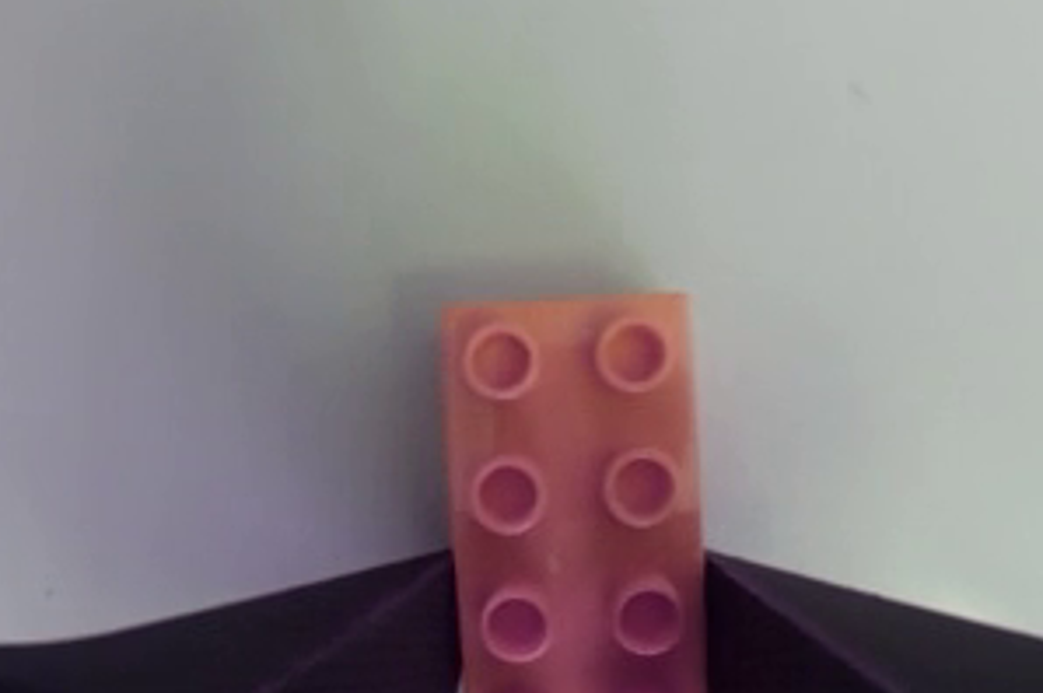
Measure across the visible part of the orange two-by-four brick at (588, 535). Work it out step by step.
Physical size: about 3.0 cm
Edge pixels: (451, 543), (703, 530)
Size in pixels = sqrt((703 - 451)^2 + (543 - 530)^2) = 252 px
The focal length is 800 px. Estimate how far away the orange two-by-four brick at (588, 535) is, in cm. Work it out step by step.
Distance from the camera = focal length * physical size / size in pixels = 800 * 3.0 / 252 = 9.5 cm
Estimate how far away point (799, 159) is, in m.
0.121
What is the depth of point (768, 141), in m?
0.121
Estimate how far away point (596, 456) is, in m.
0.094
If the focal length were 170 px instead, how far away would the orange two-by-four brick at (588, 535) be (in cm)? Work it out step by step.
Distance from the camera = focal length * physical size / size in pixels = 170 * 3.0 / 252 = 2.0 cm
